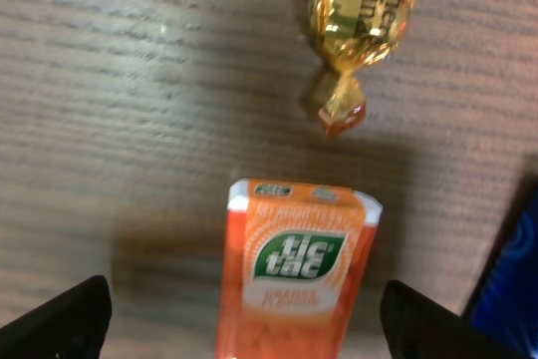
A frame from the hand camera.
[request] To come in line with the gripper, should the gold candy near (x=358, y=26) be moved right or left in this photo?
[reply] Left.
[request] Relative to the gripper, is the orange box near (x=302, y=225) positioned on the left or the right in this image?
[reply] Right.
[request] In image coordinates, must the orange box near (x=302, y=225) move up or down to reach the gold candy near (x=358, y=26)?
[reply] Up.
